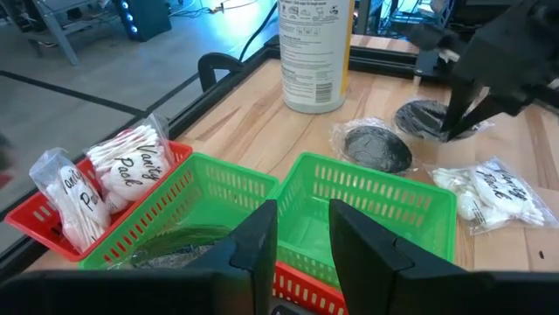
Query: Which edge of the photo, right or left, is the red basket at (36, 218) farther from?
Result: Right
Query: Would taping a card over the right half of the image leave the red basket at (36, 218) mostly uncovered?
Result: Yes
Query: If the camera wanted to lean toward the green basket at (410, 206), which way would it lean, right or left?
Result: Right
